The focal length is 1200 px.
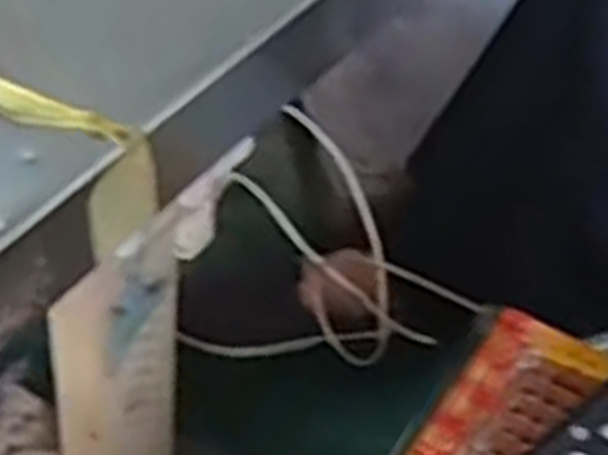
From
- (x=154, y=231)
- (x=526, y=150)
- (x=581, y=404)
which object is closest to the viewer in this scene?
(x=581, y=404)

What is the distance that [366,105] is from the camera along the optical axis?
1608 mm

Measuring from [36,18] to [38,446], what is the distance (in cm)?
59.4

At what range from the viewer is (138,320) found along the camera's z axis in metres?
0.913

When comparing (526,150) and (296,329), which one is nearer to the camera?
(526,150)

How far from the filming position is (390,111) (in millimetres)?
1613

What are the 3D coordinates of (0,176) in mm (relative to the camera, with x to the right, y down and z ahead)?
(-131, -22, 515)

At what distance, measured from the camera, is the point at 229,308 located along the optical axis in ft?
4.540

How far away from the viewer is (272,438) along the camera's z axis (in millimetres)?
1365

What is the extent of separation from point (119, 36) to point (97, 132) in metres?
0.172

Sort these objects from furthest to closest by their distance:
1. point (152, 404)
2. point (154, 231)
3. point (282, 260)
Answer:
point (282, 260) → point (152, 404) → point (154, 231)

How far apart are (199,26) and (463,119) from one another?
535mm

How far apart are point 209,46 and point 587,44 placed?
17.12 inches

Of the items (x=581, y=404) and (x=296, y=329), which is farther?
(x=296, y=329)

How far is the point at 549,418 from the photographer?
0.766 m

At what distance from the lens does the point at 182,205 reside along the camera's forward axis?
2.909 feet

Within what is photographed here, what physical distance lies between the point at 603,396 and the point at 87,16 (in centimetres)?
40.1

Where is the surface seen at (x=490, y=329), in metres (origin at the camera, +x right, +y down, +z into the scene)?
(0.129, 0.071, 0.832)

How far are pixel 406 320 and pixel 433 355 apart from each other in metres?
0.064

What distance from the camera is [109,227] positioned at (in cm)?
54.0

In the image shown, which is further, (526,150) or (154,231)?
(526,150)

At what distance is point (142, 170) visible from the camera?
54.8 cm

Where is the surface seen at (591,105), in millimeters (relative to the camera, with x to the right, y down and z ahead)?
(242, -102, 1032)
